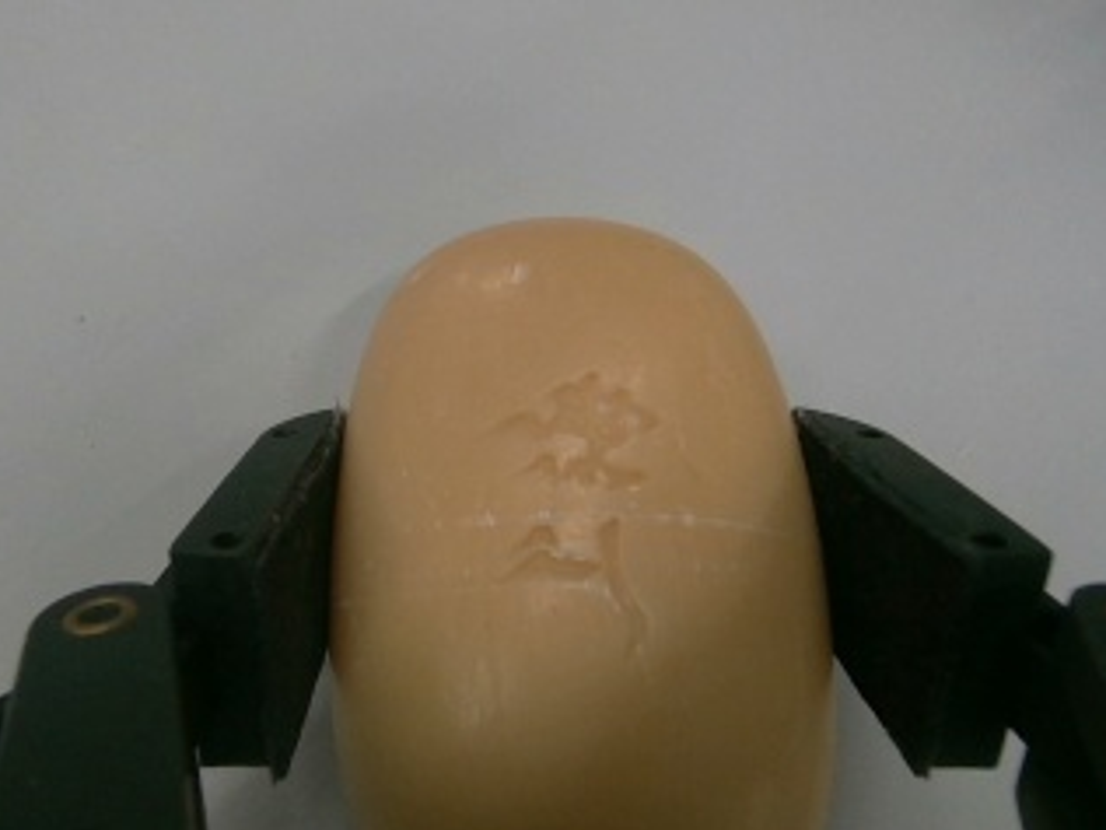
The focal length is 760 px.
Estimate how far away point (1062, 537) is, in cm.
11.0
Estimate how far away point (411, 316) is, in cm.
9.0
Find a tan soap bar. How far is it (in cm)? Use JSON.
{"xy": [582, 649], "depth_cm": 6.8}
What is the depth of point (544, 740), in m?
0.066
